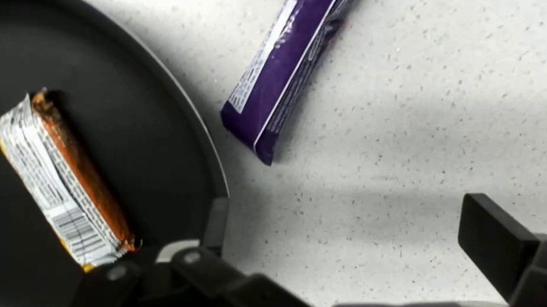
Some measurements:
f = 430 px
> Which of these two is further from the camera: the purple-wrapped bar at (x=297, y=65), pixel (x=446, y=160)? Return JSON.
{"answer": "pixel (x=446, y=160)"}
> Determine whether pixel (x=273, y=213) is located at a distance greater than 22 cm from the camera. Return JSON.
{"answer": true}
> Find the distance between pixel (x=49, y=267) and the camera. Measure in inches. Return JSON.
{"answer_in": 12.1}
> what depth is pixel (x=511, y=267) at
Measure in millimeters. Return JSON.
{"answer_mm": 126}
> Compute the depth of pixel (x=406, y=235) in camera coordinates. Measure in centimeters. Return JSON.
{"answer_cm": 30.9}
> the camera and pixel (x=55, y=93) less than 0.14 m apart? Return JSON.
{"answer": false}
